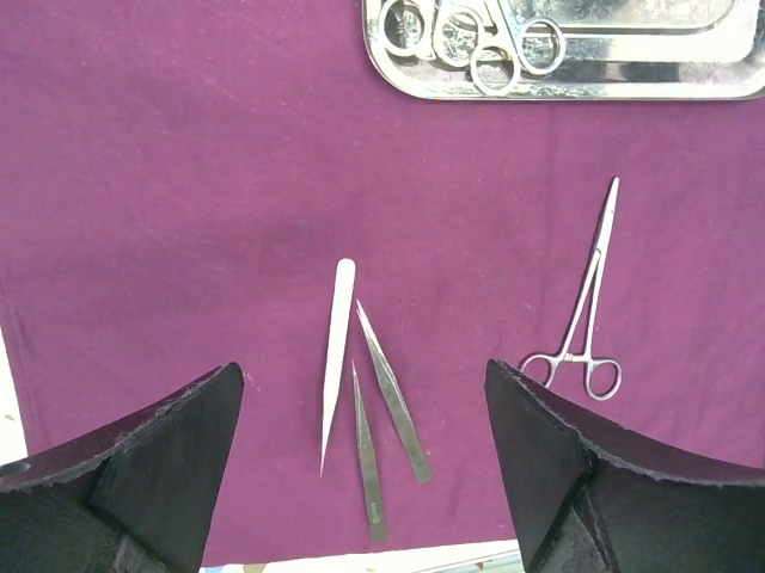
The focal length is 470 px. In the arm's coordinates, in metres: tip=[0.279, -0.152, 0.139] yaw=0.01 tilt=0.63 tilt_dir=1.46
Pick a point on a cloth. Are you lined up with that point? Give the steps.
Cloth: at (200, 152)
Going straight down, the gripper lands at: (354, 285)
Gap right in the picture ≈ -0.080 m
Gap up in the picture ≈ 0.073 m
Picture right, in the arm's axes = (cos(yaw), sin(yaw)) = (cos(0.01), sin(0.01)) = (1.000, 0.010)
Picture up, in the arm's axes = (-sin(yaw), cos(yaw)) = (-0.010, 1.000)
Move = gap right × picture right + gap up × picture up = -0.080 × (1.000, 0.010) + 0.073 × (-0.010, 1.000) = (-0.081, 0.072) m
Goal = tip + move = (0.279, -0.152) + (-0.081, 0.072) = (0.198, -0.080) m
Distance to move = √((-0.081)² + 0.072²) = 0.108 m
Lined up (within 0.02 m)? 0.108 ≥ 0.02, so no
